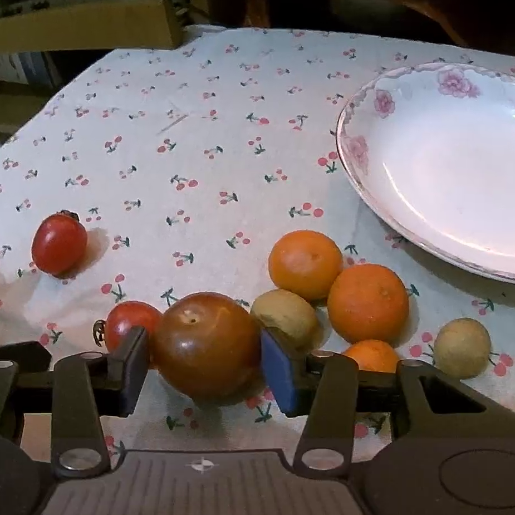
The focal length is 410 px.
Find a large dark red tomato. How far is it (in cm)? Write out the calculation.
Pixel: (206, 339)
Edge pixels: (165, 312), (249, 382)
Span in the image = √((249 - 165)² + (382 - 312)²) = 109 px
True span ≈ 3.7 cm
Depth = focal length · true span / span in the image = 410 · 3.7 / 109 = 13.9 cm
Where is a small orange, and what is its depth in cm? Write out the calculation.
Pixel: (305, 259)
Edge pixels: (291, 292), (318, 232)
Span in the image = √((318 - 291)² + (292 - 232)²) = 66 px
True span ≈ 2.9 cm
Depth = focal length · true span / span in the image = 410 · 2.9 / 66 = 18.0 cm
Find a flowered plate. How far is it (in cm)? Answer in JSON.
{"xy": [481, 168], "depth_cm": 20.5}
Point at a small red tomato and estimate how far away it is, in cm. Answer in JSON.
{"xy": [60, 239], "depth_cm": 21.2}
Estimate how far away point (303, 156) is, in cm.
25.0
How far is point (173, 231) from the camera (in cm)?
23.1
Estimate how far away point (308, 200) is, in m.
0.227
